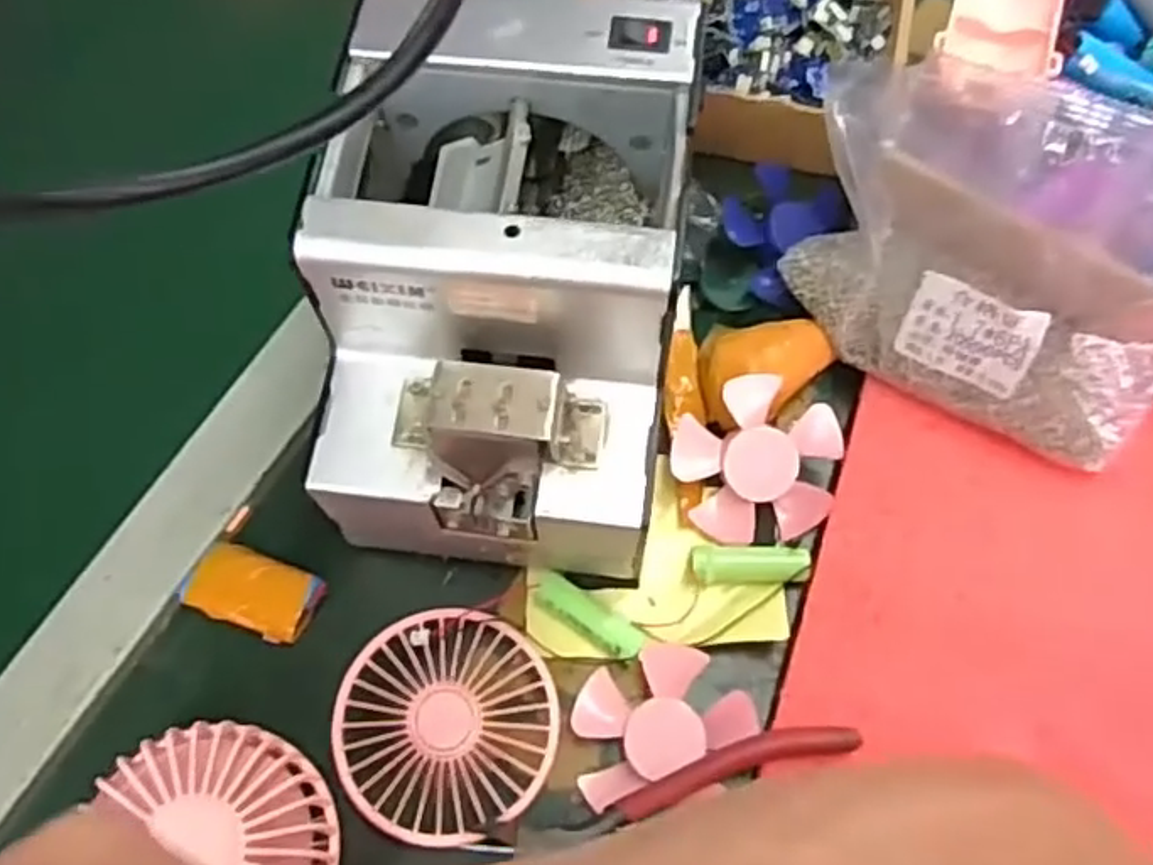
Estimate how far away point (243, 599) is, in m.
0.407
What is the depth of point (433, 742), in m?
0.382
